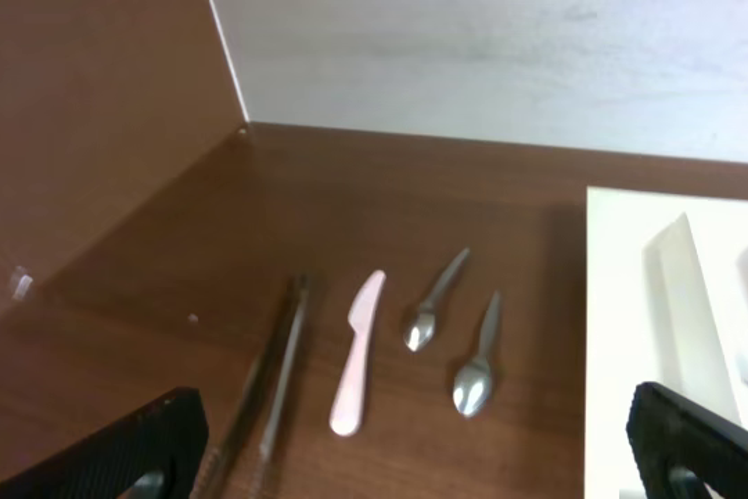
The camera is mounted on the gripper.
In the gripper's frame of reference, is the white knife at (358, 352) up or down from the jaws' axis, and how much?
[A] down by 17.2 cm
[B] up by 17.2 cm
A
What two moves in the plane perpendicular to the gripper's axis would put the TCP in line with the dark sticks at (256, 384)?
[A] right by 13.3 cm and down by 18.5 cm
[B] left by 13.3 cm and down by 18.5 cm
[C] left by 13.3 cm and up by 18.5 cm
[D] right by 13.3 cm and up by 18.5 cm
B
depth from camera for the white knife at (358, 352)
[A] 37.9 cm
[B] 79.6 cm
A
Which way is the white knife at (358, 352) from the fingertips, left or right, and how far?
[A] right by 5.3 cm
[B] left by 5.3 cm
B
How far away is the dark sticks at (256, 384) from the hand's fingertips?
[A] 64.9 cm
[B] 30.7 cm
B
